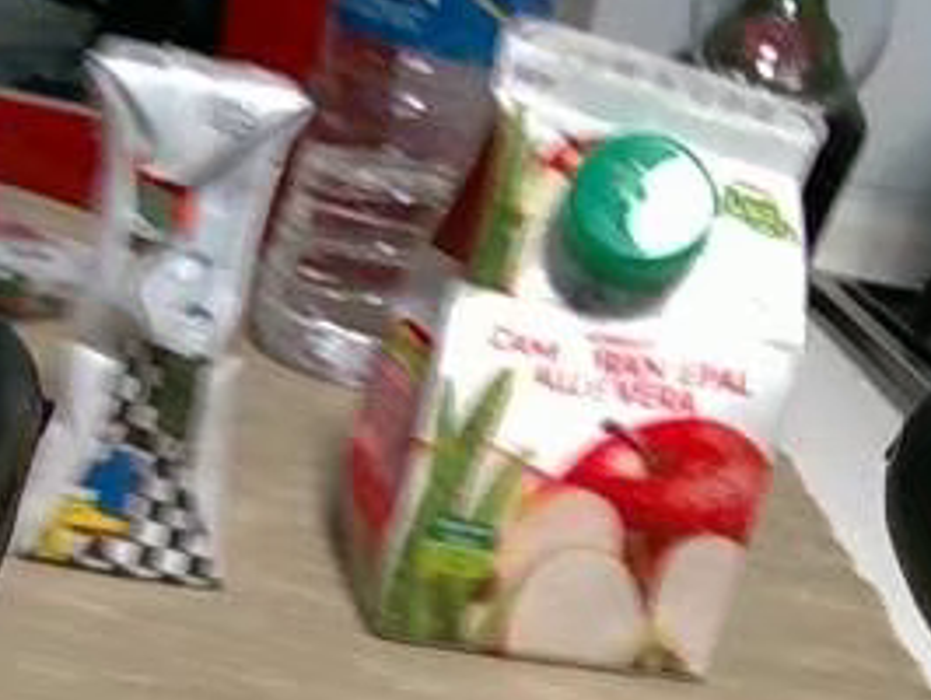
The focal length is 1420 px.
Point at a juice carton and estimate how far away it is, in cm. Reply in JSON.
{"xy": [582, 355], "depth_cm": 26.7}
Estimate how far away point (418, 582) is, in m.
0.266
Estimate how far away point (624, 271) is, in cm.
26.5
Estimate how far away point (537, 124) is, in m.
0.276
